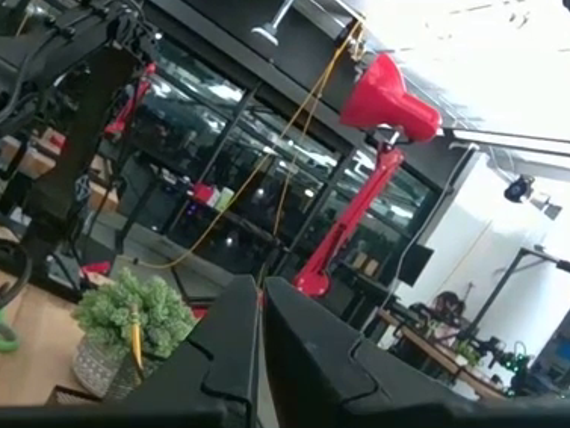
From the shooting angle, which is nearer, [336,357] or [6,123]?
[336,357]

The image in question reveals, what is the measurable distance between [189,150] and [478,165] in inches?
111.69

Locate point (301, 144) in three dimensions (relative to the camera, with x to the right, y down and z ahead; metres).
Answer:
(0.140, -0.657, 4.731)

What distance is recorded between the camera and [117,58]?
0.579 m

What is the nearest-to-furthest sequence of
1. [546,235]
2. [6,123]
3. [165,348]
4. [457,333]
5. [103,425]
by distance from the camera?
[103,425], [6,123], [165,348], [457,333], [546,235]

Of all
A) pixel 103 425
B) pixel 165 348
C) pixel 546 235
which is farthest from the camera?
pixel 546 235

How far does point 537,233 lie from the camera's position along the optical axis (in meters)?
4.911

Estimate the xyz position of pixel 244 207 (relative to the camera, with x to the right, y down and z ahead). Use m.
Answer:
(-0.393, -0.057, 4.607)

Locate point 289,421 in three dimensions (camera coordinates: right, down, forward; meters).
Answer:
(0.001, 0.036, 0.086)

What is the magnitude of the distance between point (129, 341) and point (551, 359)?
184.56 inches

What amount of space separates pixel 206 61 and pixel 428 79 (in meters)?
2.094

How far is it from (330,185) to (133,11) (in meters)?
4.356

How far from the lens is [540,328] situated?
4.480 meters

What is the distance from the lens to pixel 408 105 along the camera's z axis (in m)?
0.797

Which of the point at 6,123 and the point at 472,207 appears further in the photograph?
the point at 472,207

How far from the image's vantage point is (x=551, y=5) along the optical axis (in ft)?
10.818

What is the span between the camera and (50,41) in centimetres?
44.1

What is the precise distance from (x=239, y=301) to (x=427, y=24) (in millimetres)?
4558

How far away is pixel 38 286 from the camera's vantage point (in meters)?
0.699

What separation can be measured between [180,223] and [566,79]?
3.214m

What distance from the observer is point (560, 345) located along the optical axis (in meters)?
4.421

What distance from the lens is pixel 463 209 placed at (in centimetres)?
501.9

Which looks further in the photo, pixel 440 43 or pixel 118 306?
pixel 440 43
